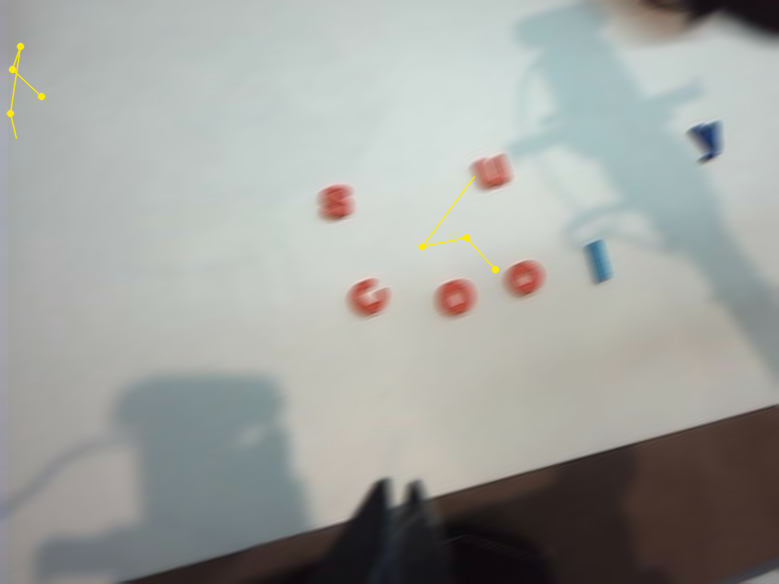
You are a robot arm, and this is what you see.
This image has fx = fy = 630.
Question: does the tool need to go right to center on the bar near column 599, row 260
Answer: Yes

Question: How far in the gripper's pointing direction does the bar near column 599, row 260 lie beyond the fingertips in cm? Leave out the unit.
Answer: 36.1

